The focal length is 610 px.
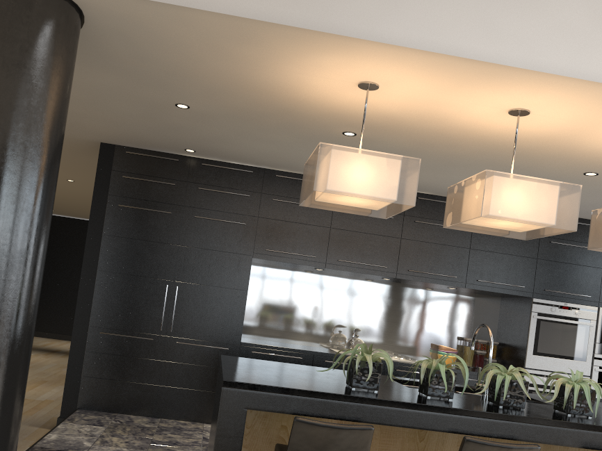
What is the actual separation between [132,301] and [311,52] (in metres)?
3.36

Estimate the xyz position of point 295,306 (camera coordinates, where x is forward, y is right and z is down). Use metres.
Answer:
(6.59, -0.06, 0.88)

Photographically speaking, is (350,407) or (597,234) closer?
(350,407)

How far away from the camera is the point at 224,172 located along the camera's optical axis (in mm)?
5954

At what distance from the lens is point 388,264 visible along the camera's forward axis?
608 centimetres

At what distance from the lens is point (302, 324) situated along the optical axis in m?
6.58

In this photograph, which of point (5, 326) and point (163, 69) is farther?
point (163, 69)

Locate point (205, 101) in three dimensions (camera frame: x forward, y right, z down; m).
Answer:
(4.24, -0.65, -0.84)

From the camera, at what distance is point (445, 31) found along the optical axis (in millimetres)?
3062

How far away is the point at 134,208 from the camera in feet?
19.0

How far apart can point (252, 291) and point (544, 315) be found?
3011mm

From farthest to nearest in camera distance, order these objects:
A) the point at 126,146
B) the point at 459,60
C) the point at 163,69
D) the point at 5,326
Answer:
the point at 126,146, the point at 163,69, the point at 459,60, the point at 5,326

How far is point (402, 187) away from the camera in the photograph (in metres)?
3.24

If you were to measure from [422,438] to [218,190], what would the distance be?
3290 mm

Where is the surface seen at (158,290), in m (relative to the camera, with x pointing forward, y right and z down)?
(5.74, -1.35, 0.61)

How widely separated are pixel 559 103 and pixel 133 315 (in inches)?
158

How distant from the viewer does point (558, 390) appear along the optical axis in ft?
10.4

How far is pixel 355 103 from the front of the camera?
3889 millimetres

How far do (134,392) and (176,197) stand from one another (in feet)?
6.21

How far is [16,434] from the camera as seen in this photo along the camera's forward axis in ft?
9.28

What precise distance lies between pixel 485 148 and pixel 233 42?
2.12 metres

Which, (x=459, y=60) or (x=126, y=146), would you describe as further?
(x=126, y=146)

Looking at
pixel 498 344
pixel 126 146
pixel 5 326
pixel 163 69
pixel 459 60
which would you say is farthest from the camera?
pixel 498 344
